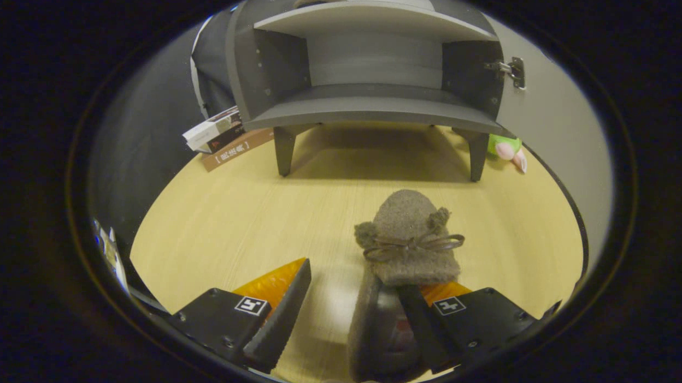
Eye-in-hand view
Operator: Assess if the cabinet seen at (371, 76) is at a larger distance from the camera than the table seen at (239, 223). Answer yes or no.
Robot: yes
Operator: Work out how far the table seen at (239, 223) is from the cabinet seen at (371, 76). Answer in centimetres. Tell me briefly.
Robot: Straight-line distance, the table seen at (239, 223) to the cabinet seen at (371, 76): 46.0 centimetres.
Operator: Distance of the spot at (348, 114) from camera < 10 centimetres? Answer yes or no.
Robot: no
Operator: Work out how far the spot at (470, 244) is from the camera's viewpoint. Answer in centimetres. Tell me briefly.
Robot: From the lens, the spot at (470, 244) is about 16.3 centimetres away.
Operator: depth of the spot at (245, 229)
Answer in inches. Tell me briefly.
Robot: The distance between the lens and the spot at (245, 229) is 8.6 inches.
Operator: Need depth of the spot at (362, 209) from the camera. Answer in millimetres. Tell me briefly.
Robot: In this image, the depth of the spot at (362, 209) is roughly 228 millimetres.
